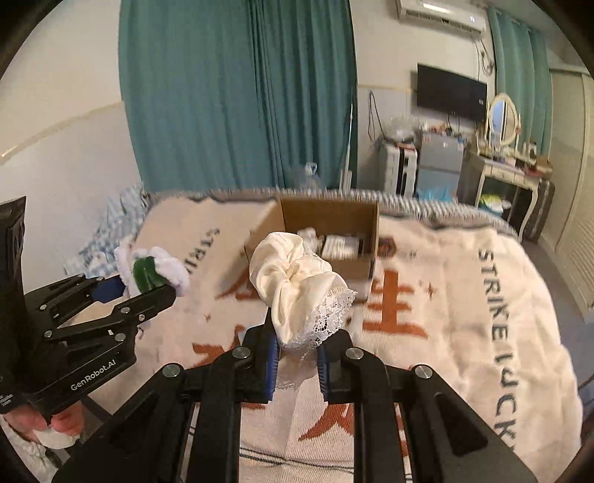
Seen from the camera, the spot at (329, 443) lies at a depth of 8.1 inches.
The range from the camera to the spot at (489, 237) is 17.4 inches.
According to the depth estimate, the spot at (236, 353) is 3.1 inches from the camera.
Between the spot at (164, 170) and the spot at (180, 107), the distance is 15.7 inches.
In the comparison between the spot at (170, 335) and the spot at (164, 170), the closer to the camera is the spot at (170, 335).
